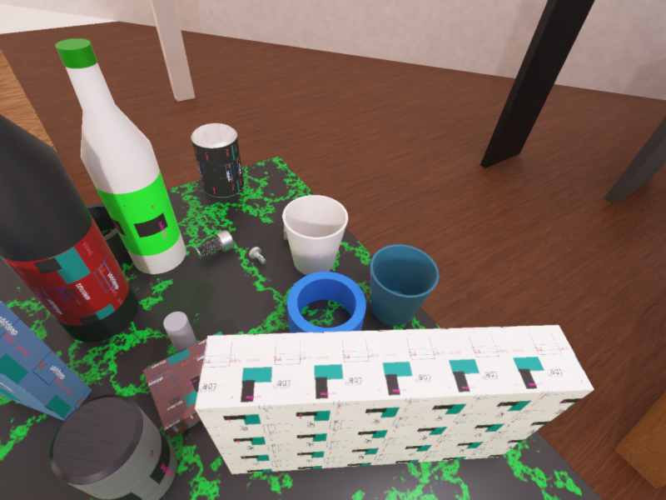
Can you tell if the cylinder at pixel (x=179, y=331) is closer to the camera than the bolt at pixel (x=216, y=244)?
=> Yes.
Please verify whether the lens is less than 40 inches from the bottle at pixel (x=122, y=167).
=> Yes.
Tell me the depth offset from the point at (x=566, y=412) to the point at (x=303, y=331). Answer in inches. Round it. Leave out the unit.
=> -36
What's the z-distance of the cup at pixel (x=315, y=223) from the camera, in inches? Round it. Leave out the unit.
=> 23
